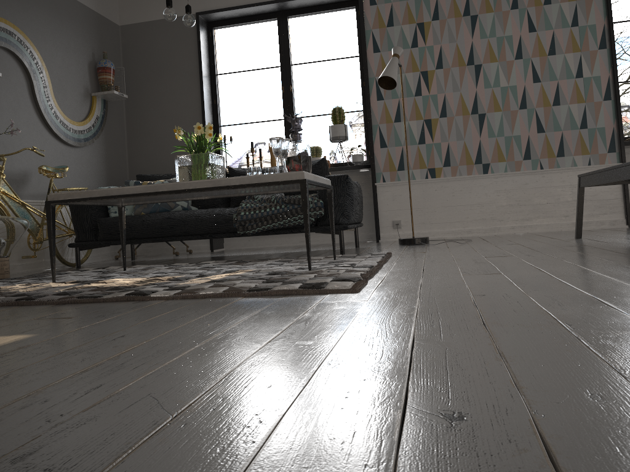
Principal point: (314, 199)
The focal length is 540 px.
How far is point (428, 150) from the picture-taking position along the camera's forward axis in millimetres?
5428

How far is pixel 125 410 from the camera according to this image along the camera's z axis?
807mm

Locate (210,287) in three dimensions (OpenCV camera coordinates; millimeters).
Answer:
(-417, 354, 2174)

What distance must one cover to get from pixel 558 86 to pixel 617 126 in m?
0.65

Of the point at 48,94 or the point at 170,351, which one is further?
the point at 48,94

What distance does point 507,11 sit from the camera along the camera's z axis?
5.30m

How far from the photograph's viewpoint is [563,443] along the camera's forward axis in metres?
0.60

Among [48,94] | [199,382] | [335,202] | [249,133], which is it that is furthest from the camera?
[249,133]

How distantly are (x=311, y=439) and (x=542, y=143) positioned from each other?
5.12 meters

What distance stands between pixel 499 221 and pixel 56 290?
405 centimetres

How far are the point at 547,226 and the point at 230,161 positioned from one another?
3462 cm

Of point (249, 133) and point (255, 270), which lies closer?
point (255, 270)

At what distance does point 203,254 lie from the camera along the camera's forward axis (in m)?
5.34

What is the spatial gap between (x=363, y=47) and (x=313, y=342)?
4792 mm

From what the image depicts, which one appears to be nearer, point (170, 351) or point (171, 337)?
point (170, 351)

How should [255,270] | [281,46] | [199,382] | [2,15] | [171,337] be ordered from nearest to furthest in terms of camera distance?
1. [199,382]
2. [171,337]
3. [255,270]
4. [2,15]
5. [281,46]

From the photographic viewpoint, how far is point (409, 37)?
18.0 ft

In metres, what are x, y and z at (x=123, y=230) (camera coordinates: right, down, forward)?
(-1.27, 0.21, 3.62)

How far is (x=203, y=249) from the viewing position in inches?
232

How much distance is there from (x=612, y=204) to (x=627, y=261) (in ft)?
10.3

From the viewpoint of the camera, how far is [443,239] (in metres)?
4.94

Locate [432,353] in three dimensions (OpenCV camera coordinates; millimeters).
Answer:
(219, 288, 1012)

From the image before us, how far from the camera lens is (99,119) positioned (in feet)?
18.4
